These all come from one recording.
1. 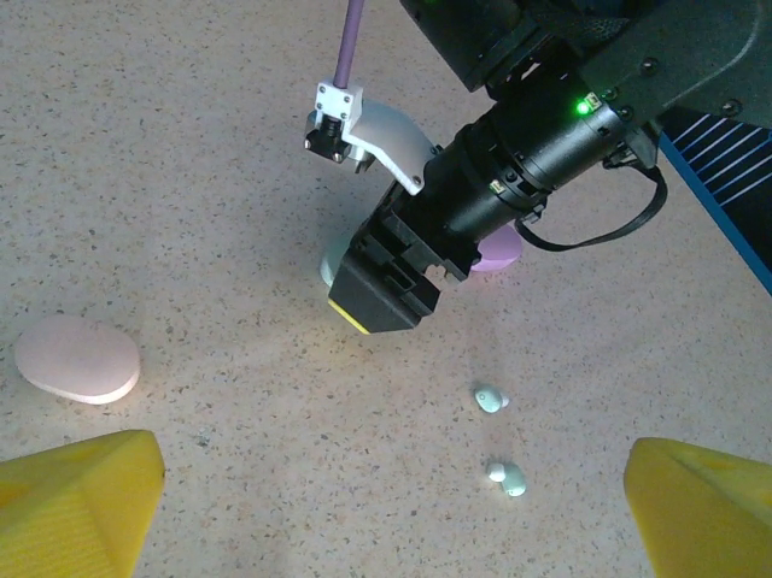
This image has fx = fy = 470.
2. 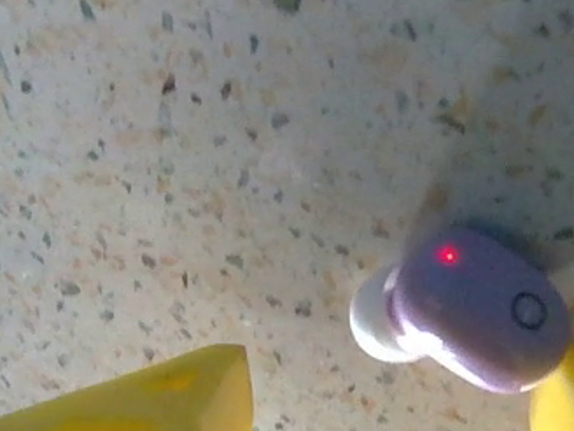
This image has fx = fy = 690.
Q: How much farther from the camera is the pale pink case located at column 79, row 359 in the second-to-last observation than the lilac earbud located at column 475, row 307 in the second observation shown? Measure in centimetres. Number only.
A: 16.6
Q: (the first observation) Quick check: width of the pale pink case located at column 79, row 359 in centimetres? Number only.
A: 4.2
